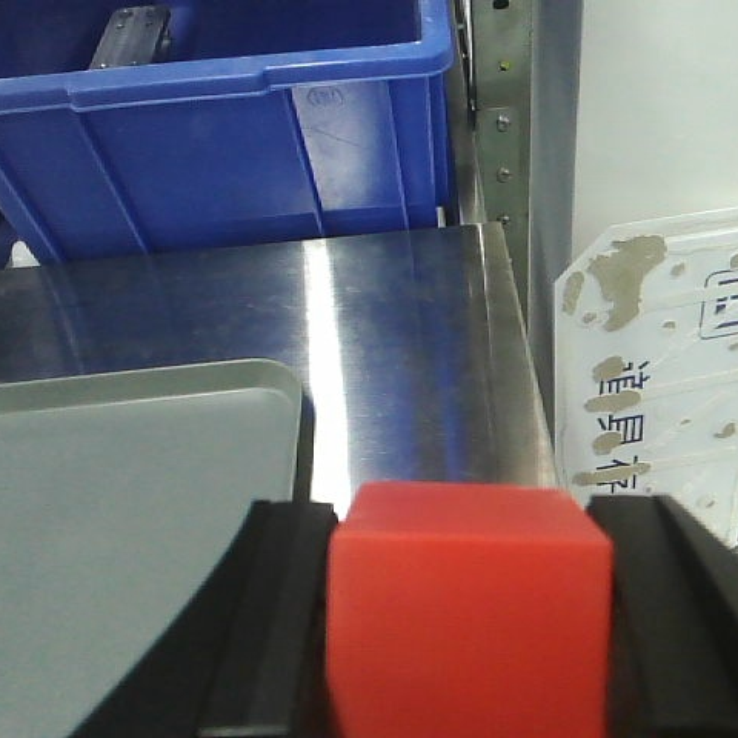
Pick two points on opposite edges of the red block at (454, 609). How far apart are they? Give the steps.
Physical size ≈ 3.2 cm
Edges: (328, 609), (612, 609)
Apparent size = 612 − 328 = 284 px
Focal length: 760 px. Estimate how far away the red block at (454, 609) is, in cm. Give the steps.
Depth = focal length × physical size / apparent size = 760 × 3.2 / 284 = 8.6 cm
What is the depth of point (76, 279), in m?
0.563
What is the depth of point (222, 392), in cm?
44.4
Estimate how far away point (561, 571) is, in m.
0.086
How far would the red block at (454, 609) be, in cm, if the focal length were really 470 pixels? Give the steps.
Depth = focal length × physical size / apparent size = 470 × 3.2 / 284 = 5.3 cm
